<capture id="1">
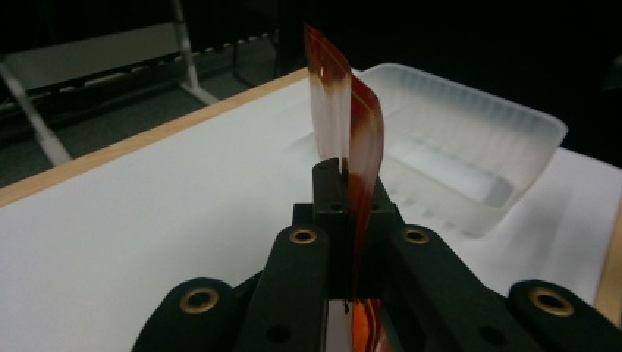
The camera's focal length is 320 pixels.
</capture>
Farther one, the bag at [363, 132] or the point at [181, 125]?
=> the point at [181, 125]
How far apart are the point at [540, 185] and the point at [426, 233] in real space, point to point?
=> 42 cm
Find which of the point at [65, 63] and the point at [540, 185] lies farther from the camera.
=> the point at [65, 63]
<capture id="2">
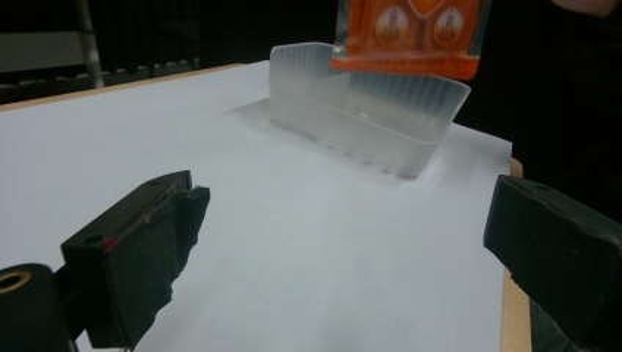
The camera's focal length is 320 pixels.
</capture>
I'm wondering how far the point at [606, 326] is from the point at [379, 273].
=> 18 cm
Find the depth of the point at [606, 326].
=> 6 cm
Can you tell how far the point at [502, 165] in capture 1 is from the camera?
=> 40 cm
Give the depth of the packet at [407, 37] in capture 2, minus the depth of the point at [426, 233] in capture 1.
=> 29 cm
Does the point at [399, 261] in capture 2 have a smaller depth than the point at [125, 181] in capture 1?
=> yes
